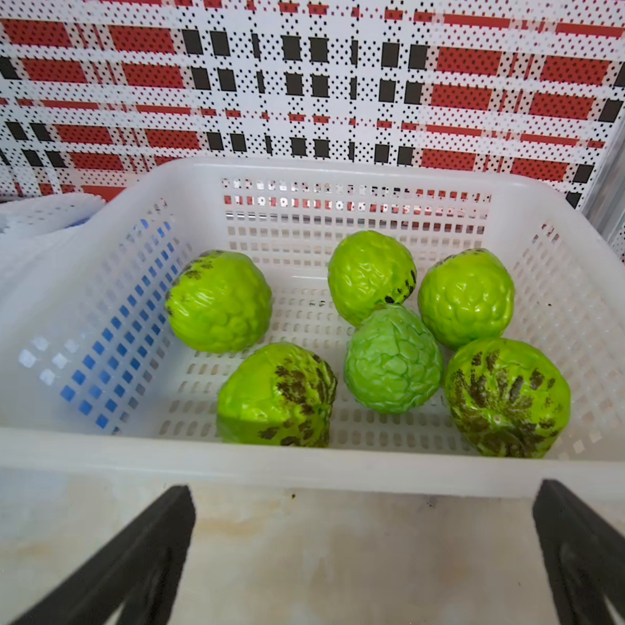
Of the white basket at 78,368 and the bare green custard apple at 277,396, which do my fingertips lie closer to? Tell me briefly.
The bare green custard apple is nearer.
